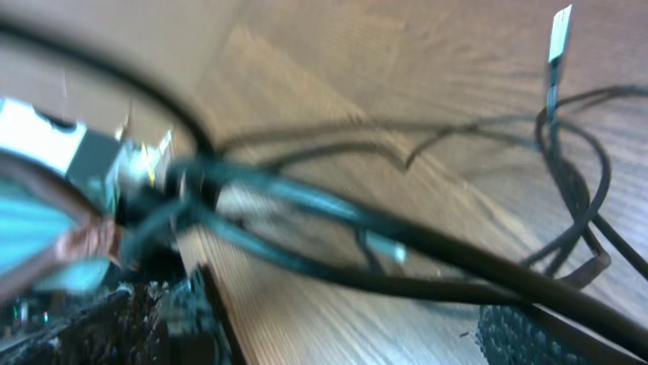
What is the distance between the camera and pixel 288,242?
Roughly 18.2 inches
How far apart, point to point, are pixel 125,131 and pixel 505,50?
Roughly 31.9 inches
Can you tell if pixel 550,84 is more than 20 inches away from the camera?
Nope
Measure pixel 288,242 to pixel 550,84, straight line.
Roughly 13.8 inches
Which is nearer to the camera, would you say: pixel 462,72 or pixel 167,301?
Pixel 462,72
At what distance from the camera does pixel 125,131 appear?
Roughly 31.3 inches
